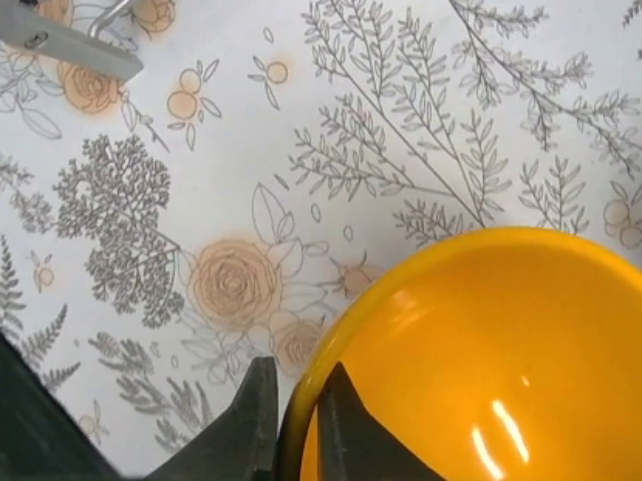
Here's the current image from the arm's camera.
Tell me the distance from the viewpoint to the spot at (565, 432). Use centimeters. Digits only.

16.7

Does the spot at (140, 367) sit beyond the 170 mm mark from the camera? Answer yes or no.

Yes

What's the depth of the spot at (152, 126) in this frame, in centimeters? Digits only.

25.8

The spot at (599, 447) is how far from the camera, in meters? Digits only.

0.162

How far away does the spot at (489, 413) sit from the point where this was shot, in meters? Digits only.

0.170

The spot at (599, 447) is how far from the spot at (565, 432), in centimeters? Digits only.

0.9

